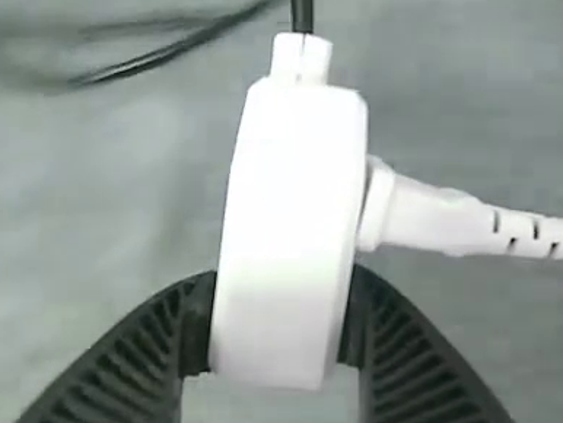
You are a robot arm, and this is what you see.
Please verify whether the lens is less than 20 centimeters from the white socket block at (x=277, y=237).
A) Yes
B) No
A

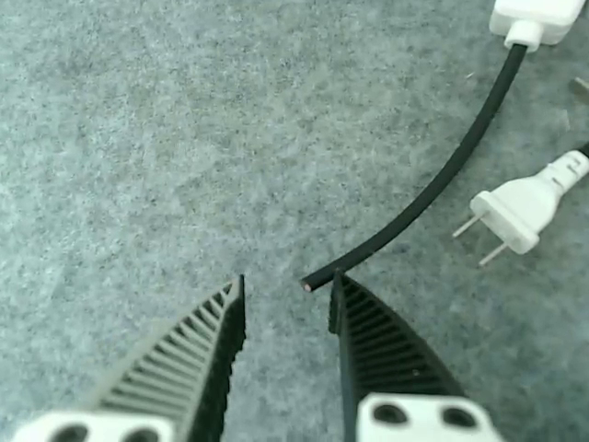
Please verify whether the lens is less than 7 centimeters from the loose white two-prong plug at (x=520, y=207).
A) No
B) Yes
A

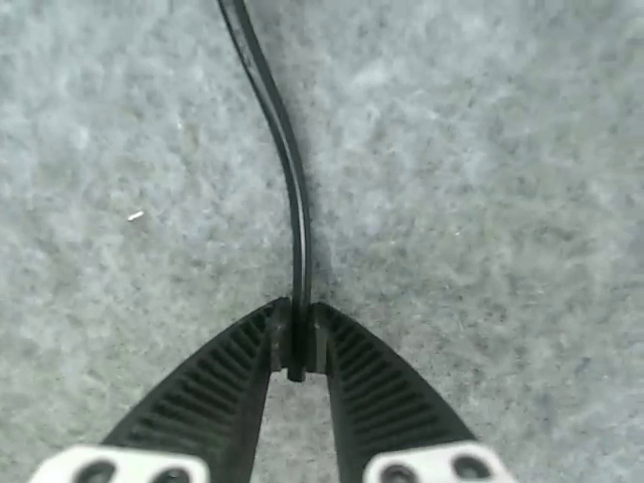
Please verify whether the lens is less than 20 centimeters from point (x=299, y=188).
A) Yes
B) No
A

